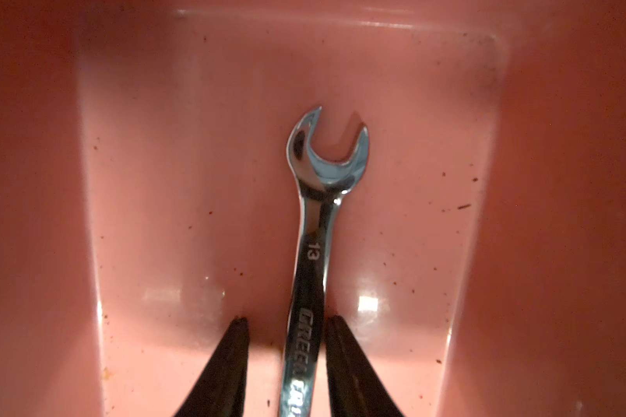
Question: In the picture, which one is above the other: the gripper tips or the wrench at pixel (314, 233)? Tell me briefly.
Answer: The wrench at pixel (314, 233) appears above the gripper tips in the picture.

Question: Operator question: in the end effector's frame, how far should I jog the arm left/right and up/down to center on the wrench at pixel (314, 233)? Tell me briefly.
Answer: The gripper should go 0.9 centimetres right and 3.3 centimetres up.

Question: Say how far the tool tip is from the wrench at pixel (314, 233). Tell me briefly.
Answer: It measures 3.6 centimetres.

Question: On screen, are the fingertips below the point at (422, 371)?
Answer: No.

